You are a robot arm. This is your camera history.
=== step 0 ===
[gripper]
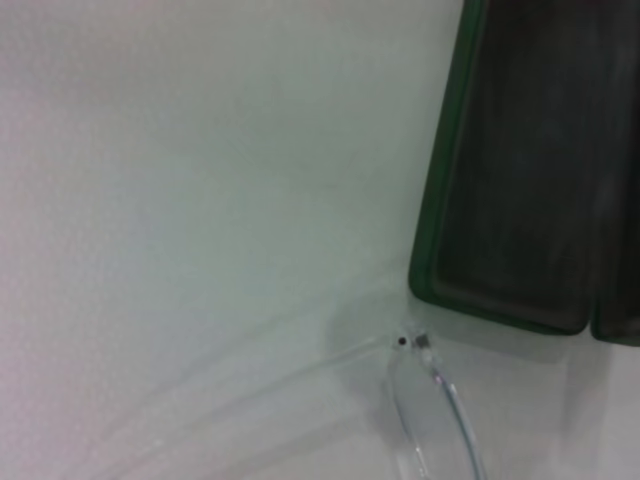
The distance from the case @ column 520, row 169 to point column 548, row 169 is 1.2 cm.
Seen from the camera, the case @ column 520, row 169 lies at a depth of 22.1 cm.
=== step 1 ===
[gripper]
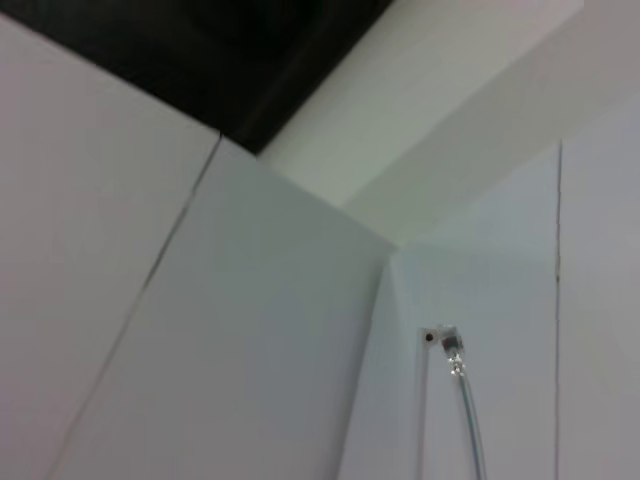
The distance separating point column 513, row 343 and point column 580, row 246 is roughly 13.2 cm.
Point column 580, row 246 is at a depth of 67.3 cm.
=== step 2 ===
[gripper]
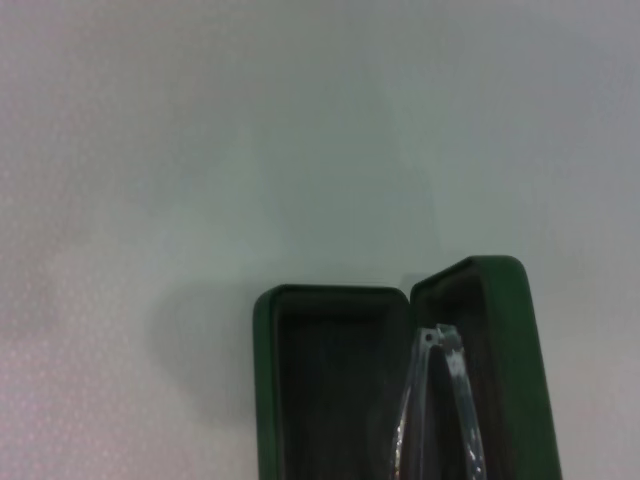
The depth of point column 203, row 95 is 24.8 cm.
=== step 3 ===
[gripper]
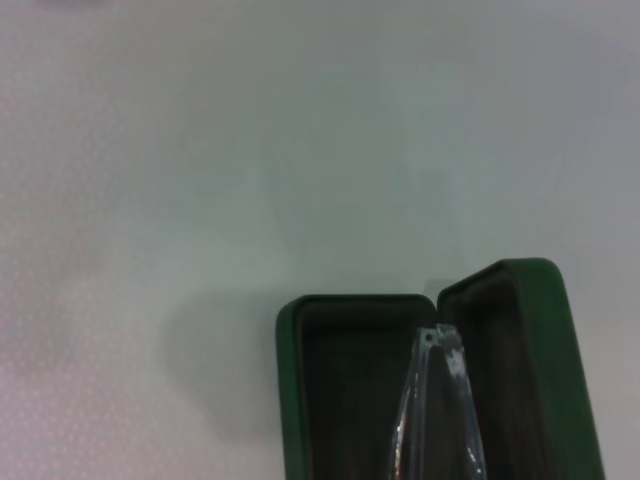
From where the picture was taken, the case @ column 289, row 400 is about 21.1 cm away.
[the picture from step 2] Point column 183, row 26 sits 25.3 cm from the camera.
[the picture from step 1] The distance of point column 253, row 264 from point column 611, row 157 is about 54.2 cm.
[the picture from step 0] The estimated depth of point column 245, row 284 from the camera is 20.6 cm.
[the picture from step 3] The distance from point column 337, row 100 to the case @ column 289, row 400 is 13.4 cm.
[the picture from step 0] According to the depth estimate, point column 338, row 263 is 21.7 cm from the camera.
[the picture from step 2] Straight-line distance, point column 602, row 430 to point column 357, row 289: 16.4 cm.
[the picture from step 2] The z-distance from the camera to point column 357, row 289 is 24.0 cm.
